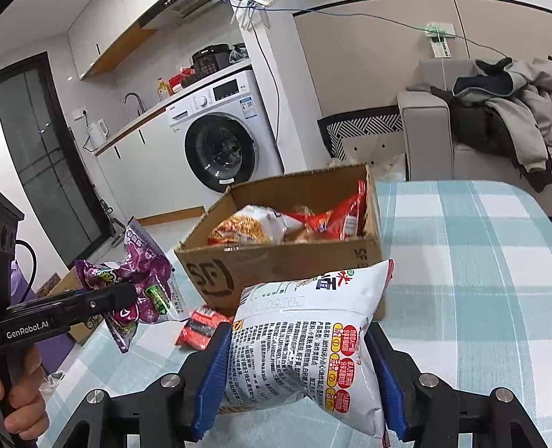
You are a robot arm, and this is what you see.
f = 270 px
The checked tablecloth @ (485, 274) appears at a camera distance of 25.9 cm.
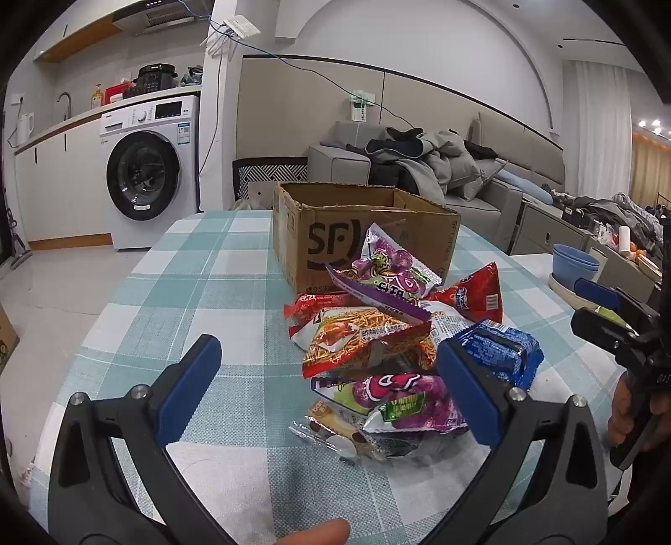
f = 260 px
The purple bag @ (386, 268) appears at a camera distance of 27.1 cm.
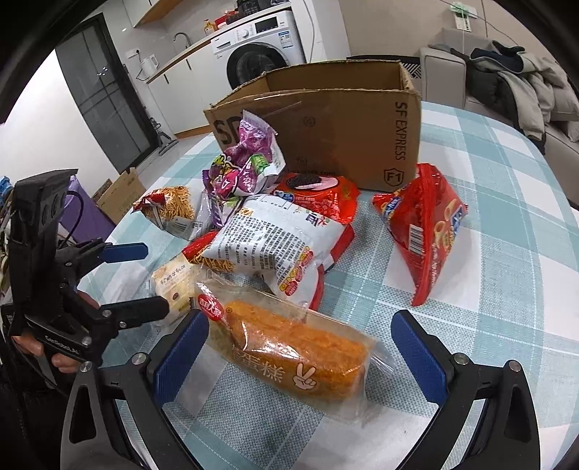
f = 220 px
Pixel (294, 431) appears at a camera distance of 11.5 cm.
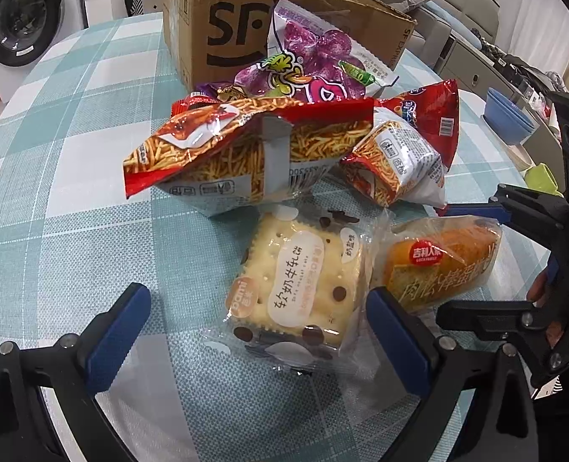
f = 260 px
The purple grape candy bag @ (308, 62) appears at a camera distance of 15.8 cm.
